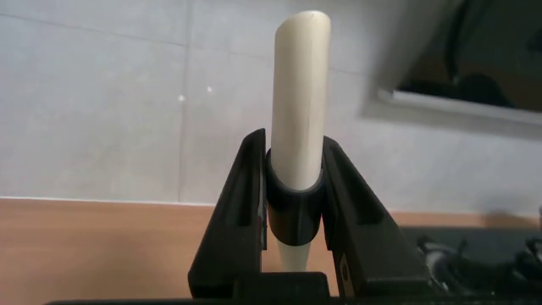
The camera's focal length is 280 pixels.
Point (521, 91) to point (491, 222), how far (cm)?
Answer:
66.9 cm.
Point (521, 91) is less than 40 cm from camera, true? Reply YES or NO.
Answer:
NO.
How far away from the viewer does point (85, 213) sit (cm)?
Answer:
60.2 cm.
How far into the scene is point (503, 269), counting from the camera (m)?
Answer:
0.774 m.
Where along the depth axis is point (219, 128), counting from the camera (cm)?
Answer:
67.9 cm.
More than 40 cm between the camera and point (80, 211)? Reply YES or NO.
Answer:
YES.
